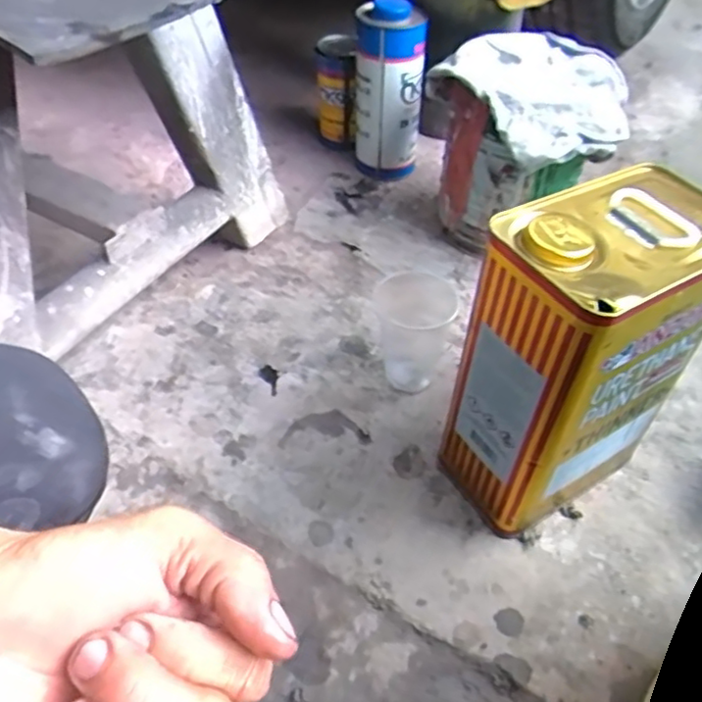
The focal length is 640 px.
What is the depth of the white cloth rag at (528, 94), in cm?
69.3
